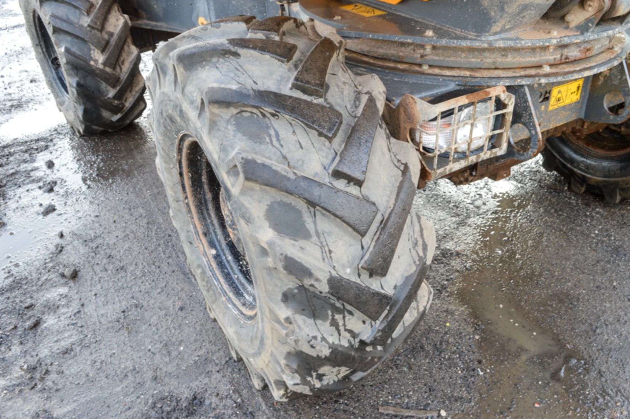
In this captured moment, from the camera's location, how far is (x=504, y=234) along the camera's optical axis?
2.88m

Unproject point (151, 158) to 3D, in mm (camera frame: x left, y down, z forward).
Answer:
(1196, -375, 3773)

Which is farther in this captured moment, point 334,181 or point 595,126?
point 595,126

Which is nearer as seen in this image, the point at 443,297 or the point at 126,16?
the point at 443,297

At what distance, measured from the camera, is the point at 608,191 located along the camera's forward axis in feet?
9.49

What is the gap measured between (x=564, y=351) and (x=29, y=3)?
3.80 meters

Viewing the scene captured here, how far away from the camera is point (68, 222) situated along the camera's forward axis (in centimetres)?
322

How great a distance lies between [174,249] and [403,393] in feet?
5.07

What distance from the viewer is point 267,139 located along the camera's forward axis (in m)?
1.42

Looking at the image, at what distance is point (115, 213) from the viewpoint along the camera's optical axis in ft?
10.7

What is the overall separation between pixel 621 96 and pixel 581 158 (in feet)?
3.31

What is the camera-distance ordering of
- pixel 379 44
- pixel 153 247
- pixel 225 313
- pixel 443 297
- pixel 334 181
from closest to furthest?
pixel 334 181 → pixel 379 44 → pixel 225 313 → pixel 443 297 → pixel 153 247

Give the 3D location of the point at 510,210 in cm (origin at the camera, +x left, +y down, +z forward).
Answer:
(-117, 0, 305)

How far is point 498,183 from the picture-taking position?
332 cm

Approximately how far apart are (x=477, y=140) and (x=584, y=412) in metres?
1.18

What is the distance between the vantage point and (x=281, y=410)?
6.72 ft

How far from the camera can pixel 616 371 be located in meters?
2.13

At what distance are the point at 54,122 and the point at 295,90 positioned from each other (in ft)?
11.8

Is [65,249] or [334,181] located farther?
[65,249]

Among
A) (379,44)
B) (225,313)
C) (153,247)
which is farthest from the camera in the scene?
(153,247)

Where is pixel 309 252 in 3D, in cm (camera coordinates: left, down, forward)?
(1, 12, 137)

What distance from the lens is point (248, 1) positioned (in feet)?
8.43

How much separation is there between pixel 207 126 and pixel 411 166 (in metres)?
0.63
